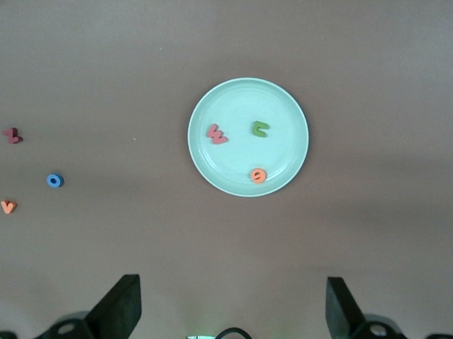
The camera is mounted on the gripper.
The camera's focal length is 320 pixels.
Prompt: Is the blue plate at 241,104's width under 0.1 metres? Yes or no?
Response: no

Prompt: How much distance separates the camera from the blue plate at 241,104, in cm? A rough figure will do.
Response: Looks like 53 centimetres.

